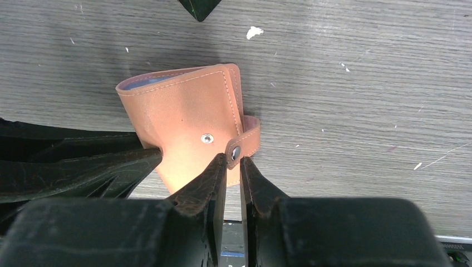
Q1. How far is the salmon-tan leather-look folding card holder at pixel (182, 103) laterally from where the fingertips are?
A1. 0.031 meters left

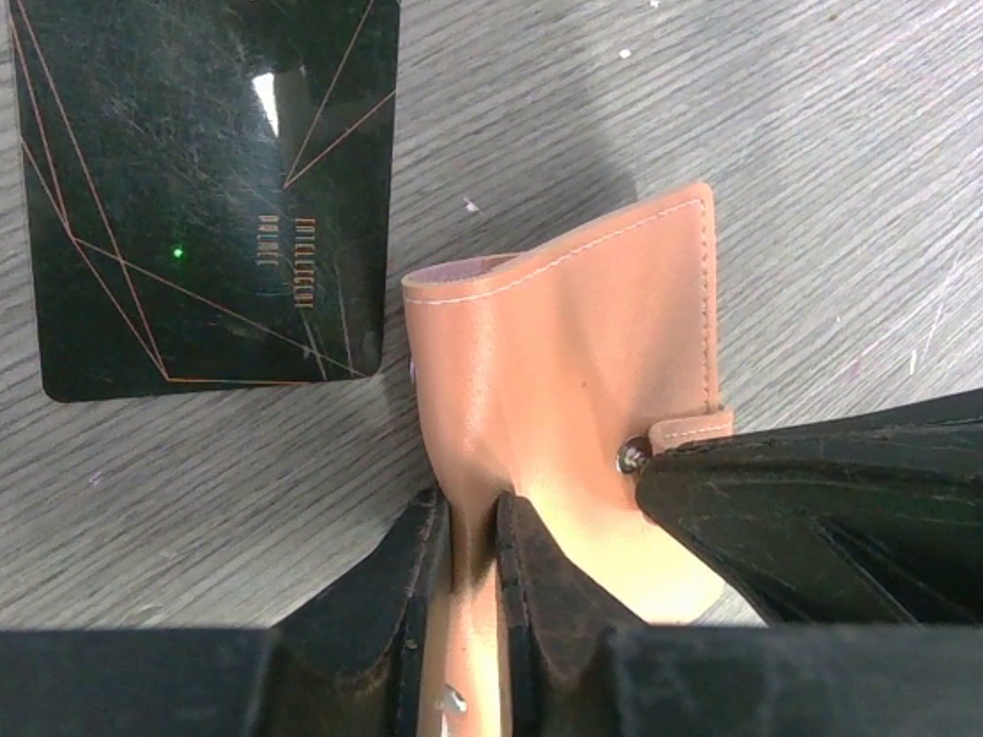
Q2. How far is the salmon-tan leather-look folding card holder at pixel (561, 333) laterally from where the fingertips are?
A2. 0.018 meters right

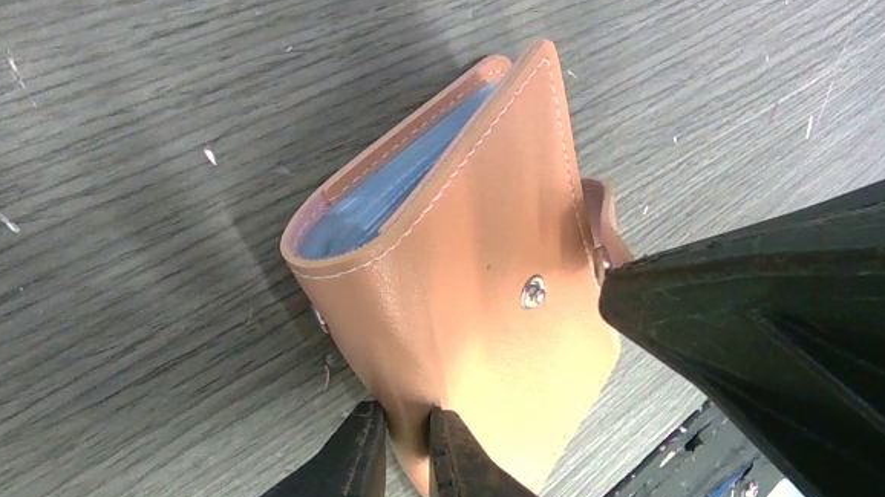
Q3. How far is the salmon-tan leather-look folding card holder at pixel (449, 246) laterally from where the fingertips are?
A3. 0.010 meters right

